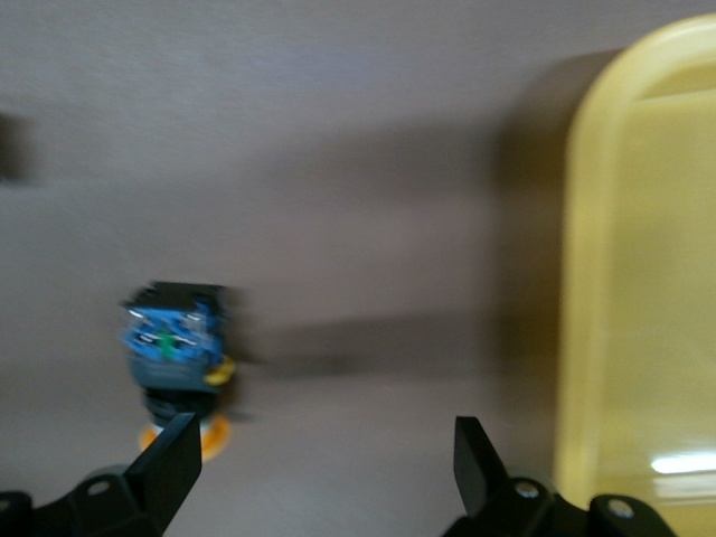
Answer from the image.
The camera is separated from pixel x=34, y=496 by 25.0 cm.
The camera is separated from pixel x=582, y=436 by 19.1 cm.
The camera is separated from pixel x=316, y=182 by 18.3 cm.
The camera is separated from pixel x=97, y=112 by 17.5 cm.
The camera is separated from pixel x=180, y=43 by 16.5 cm.
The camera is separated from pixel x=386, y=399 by 22.0 cm.
